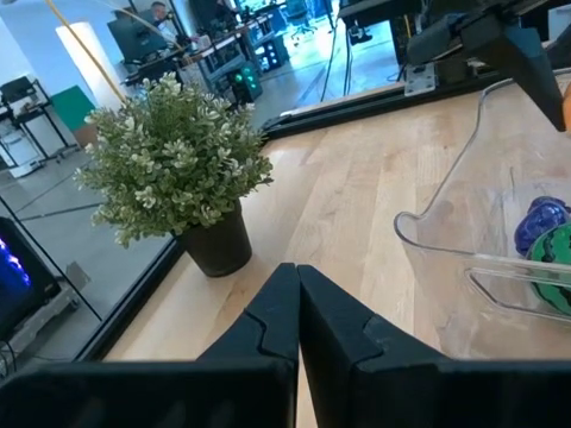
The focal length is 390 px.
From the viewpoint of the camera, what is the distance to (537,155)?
0.44m

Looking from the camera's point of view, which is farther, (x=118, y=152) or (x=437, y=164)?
(x=437, y=164)

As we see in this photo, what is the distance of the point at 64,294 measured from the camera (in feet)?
7.44

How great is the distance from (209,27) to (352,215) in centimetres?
473.3

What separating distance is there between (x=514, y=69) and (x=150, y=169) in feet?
0.90

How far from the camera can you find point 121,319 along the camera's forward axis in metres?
0.42

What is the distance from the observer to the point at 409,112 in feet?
2.23

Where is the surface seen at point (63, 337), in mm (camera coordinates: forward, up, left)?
(2019, -673, 1212)

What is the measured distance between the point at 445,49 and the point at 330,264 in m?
0.22

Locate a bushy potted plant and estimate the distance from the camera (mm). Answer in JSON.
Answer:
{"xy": [173, 167], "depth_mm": 333}

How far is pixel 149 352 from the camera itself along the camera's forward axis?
14.88 inches

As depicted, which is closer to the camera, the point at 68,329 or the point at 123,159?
the point at 123,159

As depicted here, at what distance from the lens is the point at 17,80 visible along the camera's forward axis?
4719mm

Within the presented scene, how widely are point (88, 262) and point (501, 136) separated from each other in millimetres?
2894

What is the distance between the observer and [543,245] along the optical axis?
257mm

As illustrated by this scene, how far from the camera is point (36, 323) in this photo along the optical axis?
208.9cm

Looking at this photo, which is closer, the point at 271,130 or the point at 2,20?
the point at 271,130

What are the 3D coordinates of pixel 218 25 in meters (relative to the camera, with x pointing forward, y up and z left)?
(4.572, 2.256, 0.810)
